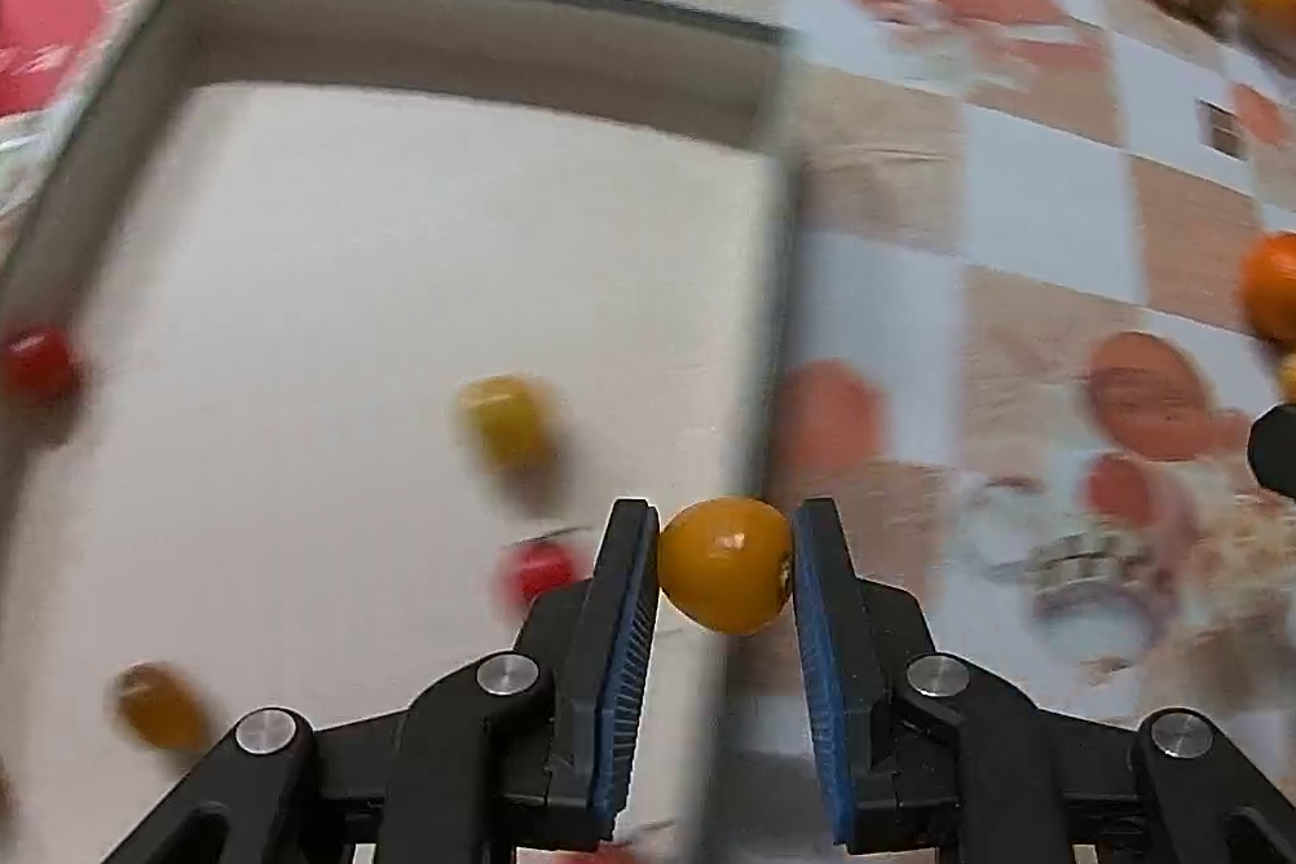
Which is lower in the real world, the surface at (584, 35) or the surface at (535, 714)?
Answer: the surface at (584, 35)
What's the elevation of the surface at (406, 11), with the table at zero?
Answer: about 0.021 m
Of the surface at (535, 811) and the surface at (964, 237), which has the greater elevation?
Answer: the surface at (535, 811)
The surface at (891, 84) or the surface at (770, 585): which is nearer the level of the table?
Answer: the surface at (891, 84)
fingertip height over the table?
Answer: about 0.061 m
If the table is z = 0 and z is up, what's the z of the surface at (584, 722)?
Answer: about 0.115 m
